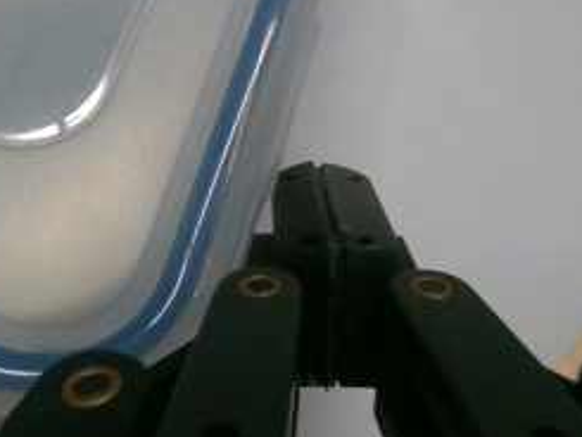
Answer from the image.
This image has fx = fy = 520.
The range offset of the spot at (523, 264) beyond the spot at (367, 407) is 1 inch.
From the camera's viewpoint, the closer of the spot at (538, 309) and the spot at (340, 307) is the spot at (340, 307).
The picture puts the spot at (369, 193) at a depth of 4 inches.
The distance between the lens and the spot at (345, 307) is 3 inches.
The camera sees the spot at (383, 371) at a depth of 3 inches.
